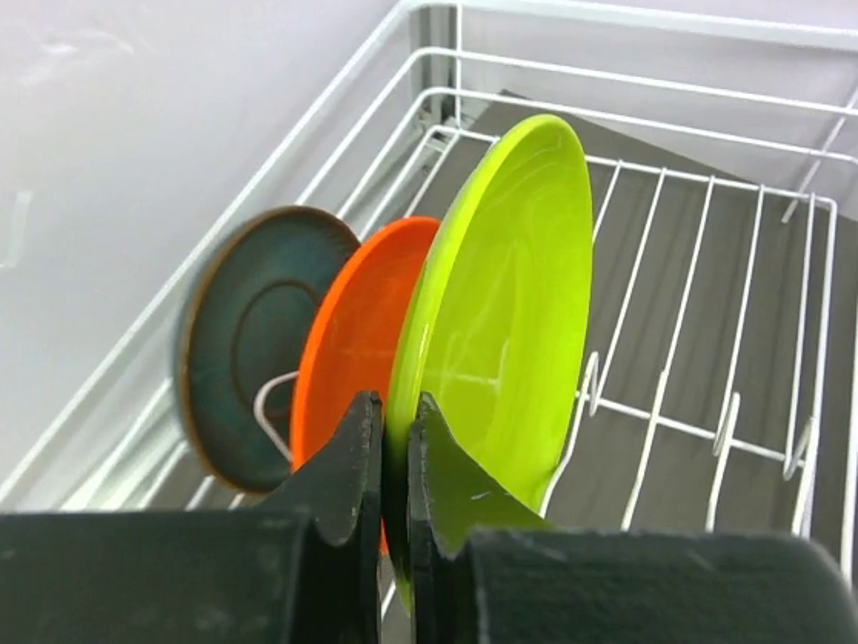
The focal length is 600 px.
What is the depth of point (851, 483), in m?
0.28
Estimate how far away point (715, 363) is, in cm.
33.5
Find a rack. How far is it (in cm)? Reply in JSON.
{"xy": [148, 458], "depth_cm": 36.7}
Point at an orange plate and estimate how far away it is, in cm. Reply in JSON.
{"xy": [352, 337], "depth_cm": 25.3}
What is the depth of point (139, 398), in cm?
38.9
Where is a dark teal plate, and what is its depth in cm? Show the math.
Location: (257, 291)
Edges: (212, 470), (292, 206)
Size in pixels = sqrt((292 - 212)^2 + (470 - 206)^2) = 276 px
Real size ≈ 12.1 cm
Distance = focal length * real size / size in pixels = 600 * 12.1 / 276 = 26.3 cm
